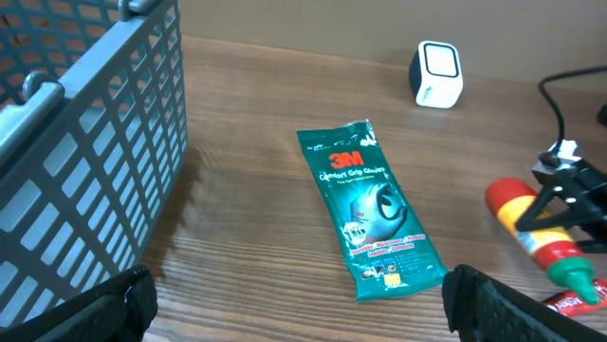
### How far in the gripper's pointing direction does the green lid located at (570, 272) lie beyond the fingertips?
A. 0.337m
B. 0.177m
B.

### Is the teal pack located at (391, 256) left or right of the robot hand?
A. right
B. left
A.

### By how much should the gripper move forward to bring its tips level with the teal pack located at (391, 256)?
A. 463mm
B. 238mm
B.

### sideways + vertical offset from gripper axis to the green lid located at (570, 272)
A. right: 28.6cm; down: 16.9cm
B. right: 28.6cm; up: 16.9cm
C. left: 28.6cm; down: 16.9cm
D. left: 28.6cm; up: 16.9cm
A.

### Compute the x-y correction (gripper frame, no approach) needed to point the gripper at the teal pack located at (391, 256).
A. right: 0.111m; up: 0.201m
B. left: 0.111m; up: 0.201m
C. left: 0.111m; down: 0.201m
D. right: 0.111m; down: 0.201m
D.

